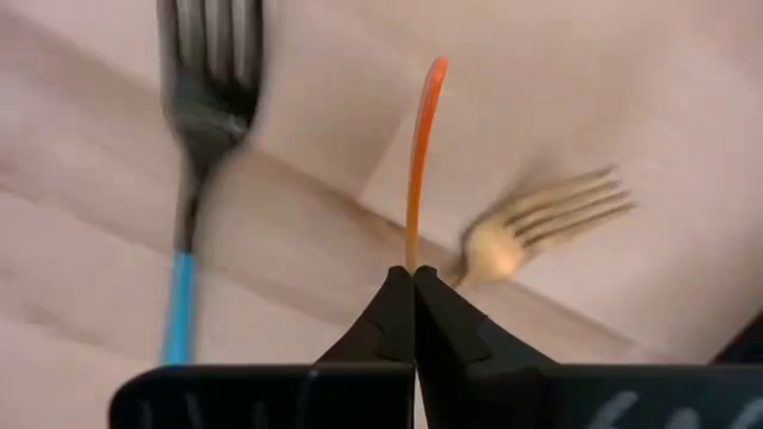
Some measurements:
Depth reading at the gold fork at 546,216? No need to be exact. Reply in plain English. Looks like 12 cm.
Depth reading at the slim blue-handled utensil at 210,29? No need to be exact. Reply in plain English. Looks like 10 cm.
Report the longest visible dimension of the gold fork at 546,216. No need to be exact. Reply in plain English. About 5 cm.
